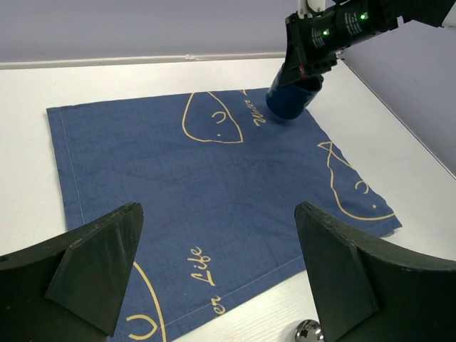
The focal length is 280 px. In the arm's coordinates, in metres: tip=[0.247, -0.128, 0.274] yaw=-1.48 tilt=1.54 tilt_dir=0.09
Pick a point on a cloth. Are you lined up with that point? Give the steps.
Cloth: pixel (219, 172)
Spot straight below the gripper: (178, 308)
Error right in the picture ≈ 0.046 m
Error up in the picture ≈ 0.224 m
Picture right, in the arm's axes = (cos(yaw), sin(yaw)) = (cos(-1.48), sin(-1.48)) = (0.091, -0.996)
Picture up, in the arm's axes = (-sin(yaw), cos(yaw)) = (0.996, 0.091)
Move = error right · picture right + error up · picture up = 0.046 · (0.091, -0.996) + 0.224 · (0.996, 0.091) = (0.227, -0.025) m
New position = tip + move = (0.247, -0.128) + (0.227, -0.025) = (0.474, -0.153) m
Length of the move = √(0.227² + (-0.025)²) = 0.228 m
Lined up (within 0.02 m)? 0.228 ≥ 0.02, so no
